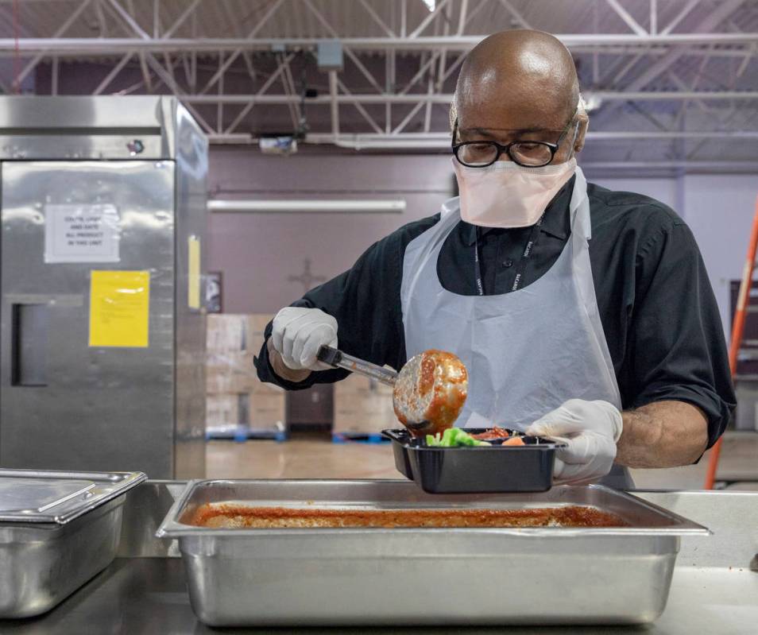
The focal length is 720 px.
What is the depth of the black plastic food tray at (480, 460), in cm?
107.2
